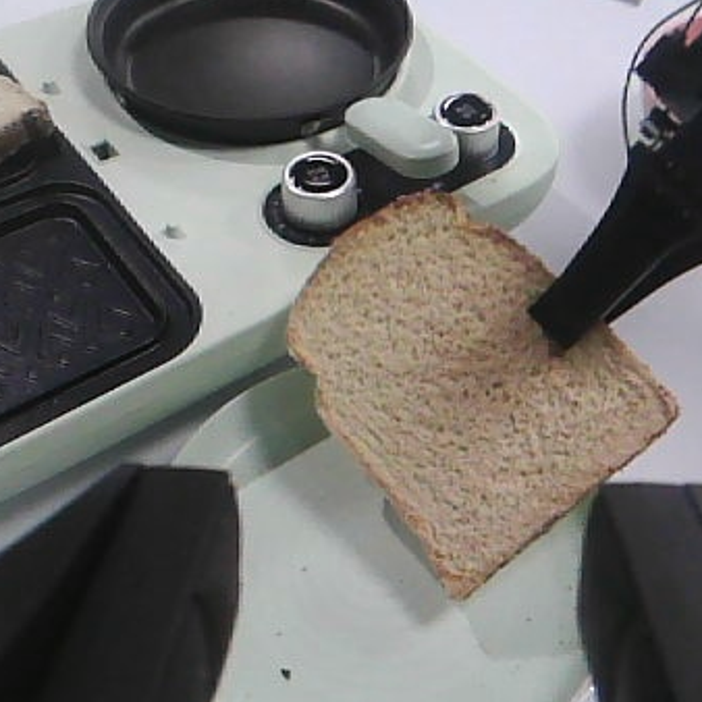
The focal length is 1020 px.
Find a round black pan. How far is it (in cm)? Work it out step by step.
Pixel: (227, 42)
Edges: (88, 40), (410, 40)
Apparent size = 410 - 88 = 322 px
Physical size: about 16.2 cm
Distance = focal length * physical size / apparent size = 1020 * 16.2 / 322 = 51.3 cm
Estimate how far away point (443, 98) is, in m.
0.526
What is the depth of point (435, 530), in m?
0.355
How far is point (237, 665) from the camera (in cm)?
37.7
